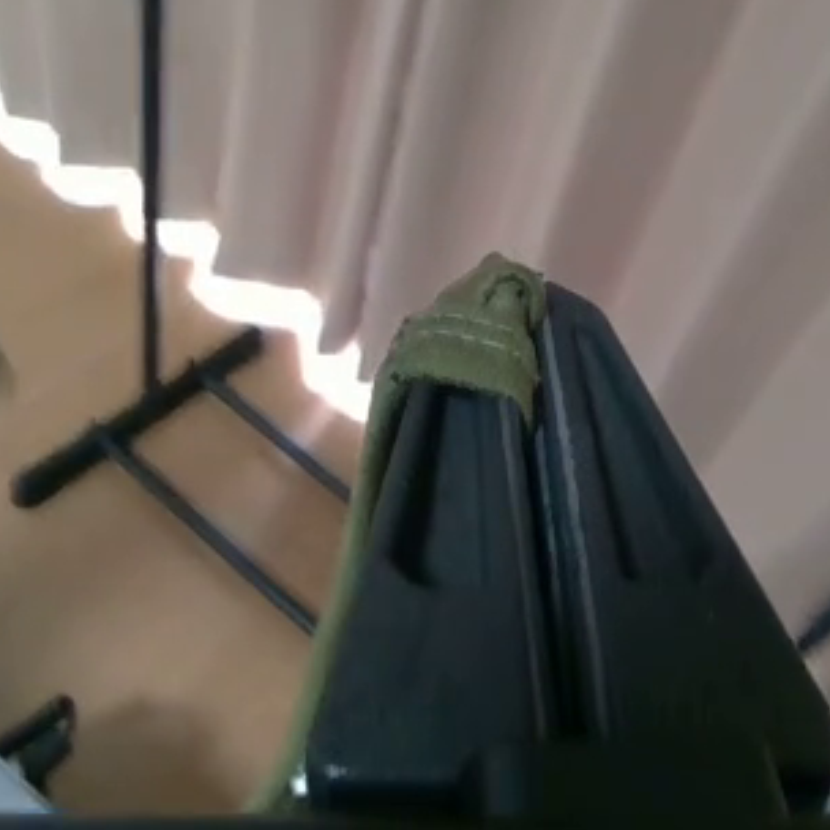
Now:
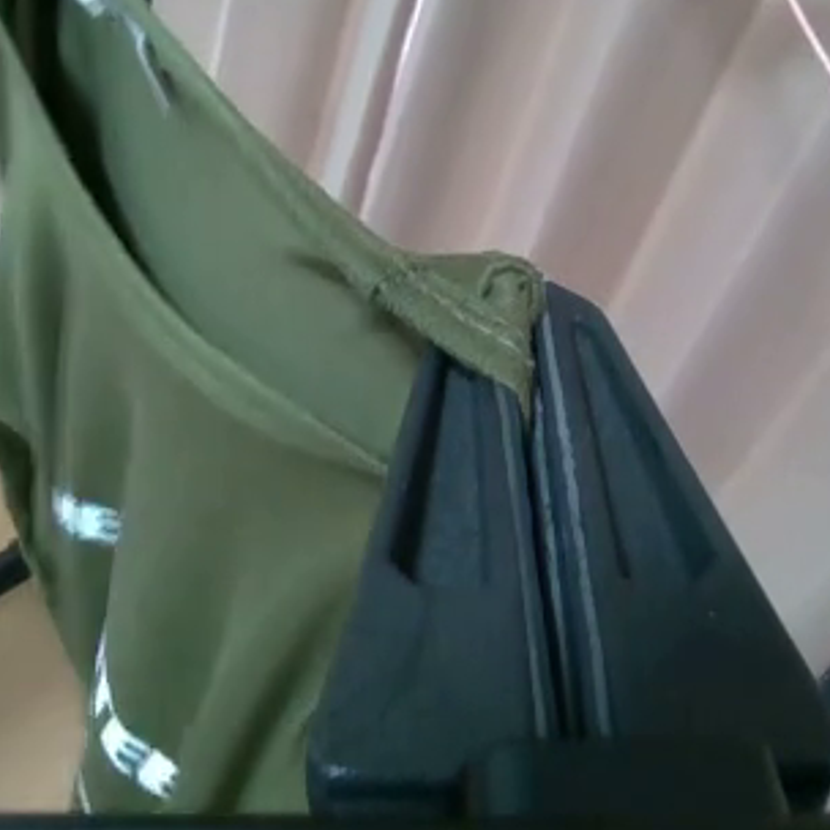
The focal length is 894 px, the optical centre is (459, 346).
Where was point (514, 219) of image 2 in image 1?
[568, 76]
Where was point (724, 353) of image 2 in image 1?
[801, 195]
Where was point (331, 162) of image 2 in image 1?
[374, 19]
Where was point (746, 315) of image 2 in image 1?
[825, 151]
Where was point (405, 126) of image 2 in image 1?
out of view
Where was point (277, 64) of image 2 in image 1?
out of view
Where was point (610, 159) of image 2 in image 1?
out of view
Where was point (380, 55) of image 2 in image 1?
out of view
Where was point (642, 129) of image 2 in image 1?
out of view
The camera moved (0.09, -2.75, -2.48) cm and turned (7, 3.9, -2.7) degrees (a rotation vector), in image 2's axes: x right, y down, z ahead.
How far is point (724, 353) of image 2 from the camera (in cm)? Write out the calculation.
Same point in image 1: (801, 195)
Lens distortion: small
Without the rotation = (801, 195) rotated by (-7, -3.9, 2.7) degrees = (733, 322)
Disparity in y = 322 - 353 = -31 px
Pixels from centre = 322 - 346 = -24 px
Depth = (focal length × move down - pixels from centre × move ahead) / disparity = (894 × (-2.75) - (-24) × (-2.48)) / (-31) = (-2458.5 - 59.52) / (-31) = -2518.02 / (-31) = 81.2 cm
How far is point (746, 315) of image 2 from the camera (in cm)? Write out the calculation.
Same point in image 1: (825, 151)
Lens distortion: small
Without the rotation = (825, 151) rotated by (-7, -3.9, 2.7) degrees = (756, 282)
Disparity in y = 282 - 315 = -33 px
Pixels from centre = 282 - 346 = -64 px
Depth = (focal length × move down - pixels from centre × move ahead) / disparity = (894 × (-2.75) - (-64) × (-2.48)) / (-33) = (-2458.5 - 158.72) / (-33) = -2617.22 / (-33) = 79.3 cm
